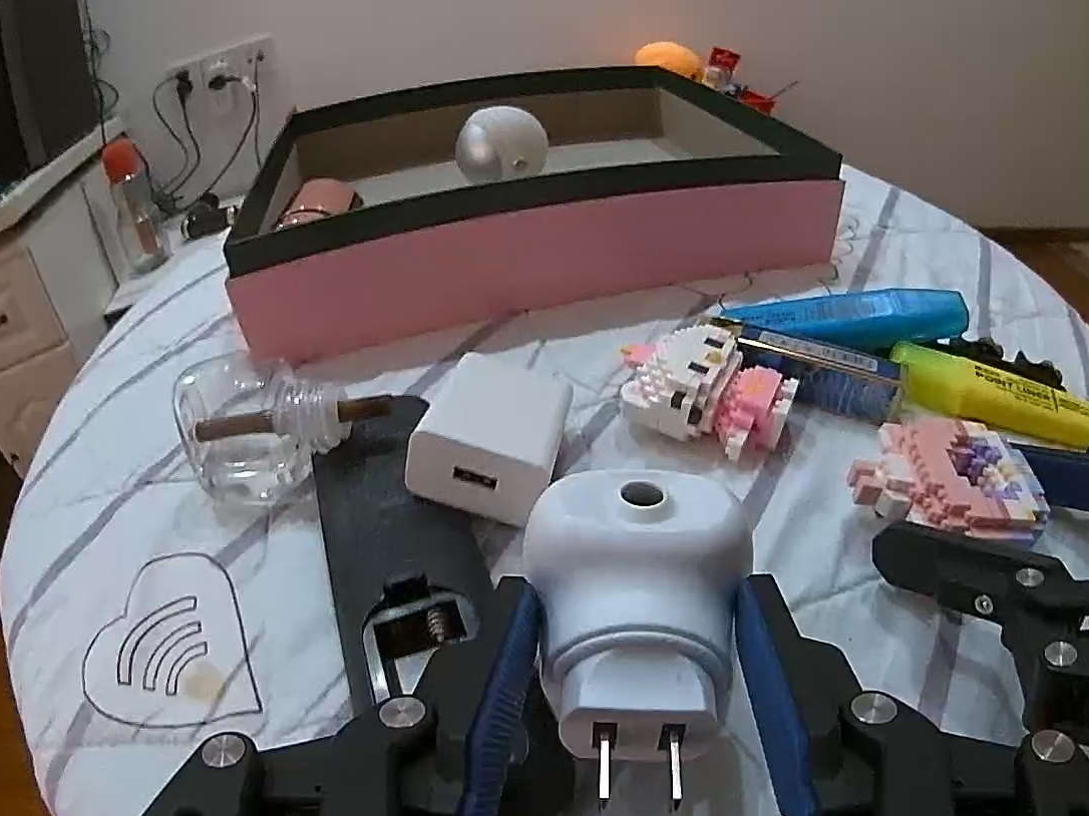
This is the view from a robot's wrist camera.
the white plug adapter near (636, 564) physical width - 34 millimeters
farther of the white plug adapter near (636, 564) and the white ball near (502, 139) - the white ball
